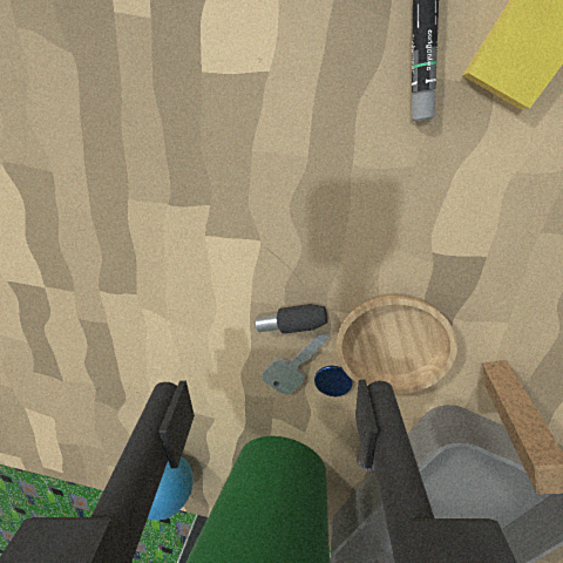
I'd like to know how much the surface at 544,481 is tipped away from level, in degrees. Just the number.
1
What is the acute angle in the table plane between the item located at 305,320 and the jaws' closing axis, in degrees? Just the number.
14
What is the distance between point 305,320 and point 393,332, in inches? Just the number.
1.8
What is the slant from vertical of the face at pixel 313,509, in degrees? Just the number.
7
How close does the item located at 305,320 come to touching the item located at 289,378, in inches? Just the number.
0.3
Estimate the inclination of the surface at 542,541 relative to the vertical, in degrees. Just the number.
0
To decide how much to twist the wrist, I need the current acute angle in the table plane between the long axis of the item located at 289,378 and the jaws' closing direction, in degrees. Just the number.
52
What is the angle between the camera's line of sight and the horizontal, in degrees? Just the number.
62
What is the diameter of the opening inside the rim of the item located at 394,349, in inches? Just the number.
2.0
